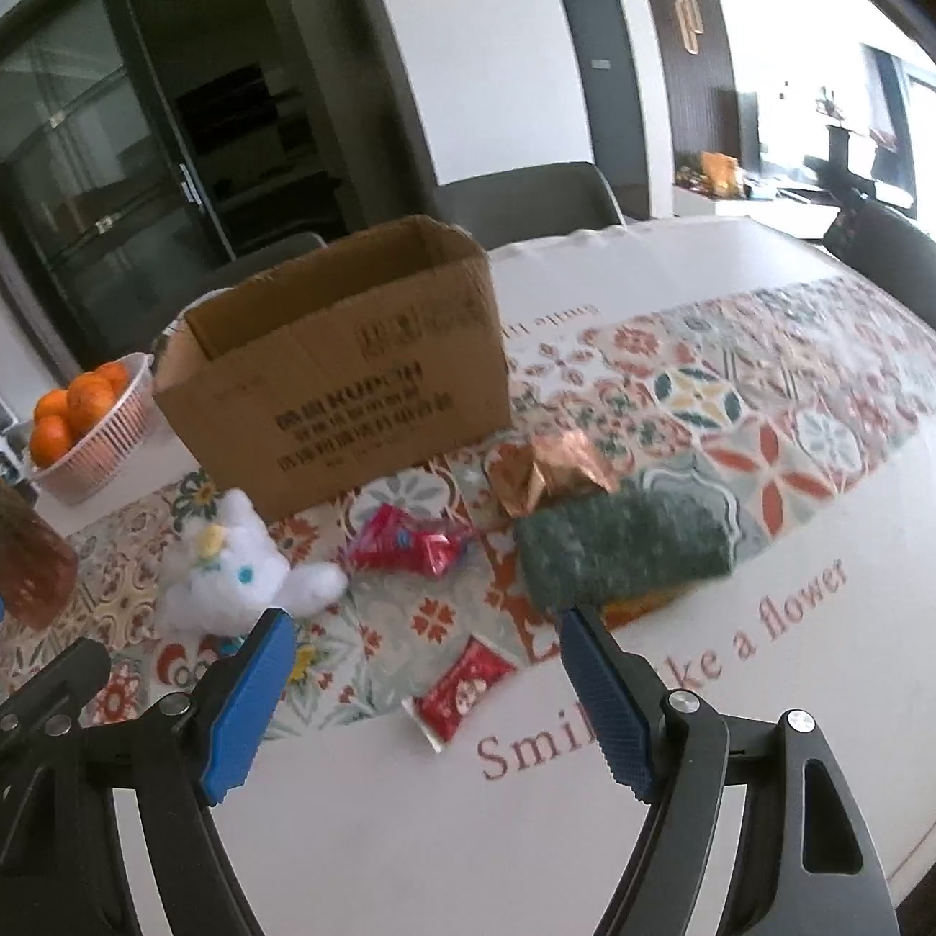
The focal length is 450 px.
Input: Which arrow key, right or left, moves a cursor on this image from the brown wrapper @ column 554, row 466 toward the white plush?
Output: left
Input: Would turning the camera left reduce the error in centring the white plush?
Output: yes
